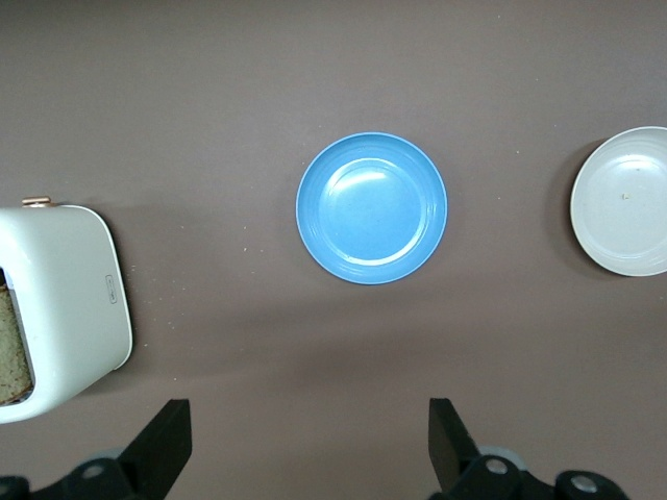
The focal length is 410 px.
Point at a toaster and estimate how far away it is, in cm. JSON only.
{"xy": [58, 260], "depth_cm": 43.2}
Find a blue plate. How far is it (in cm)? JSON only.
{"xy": [371, 197], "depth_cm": 54.3}
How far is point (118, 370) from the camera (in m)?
0.573
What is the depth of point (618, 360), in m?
0.579
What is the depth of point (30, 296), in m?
0.399
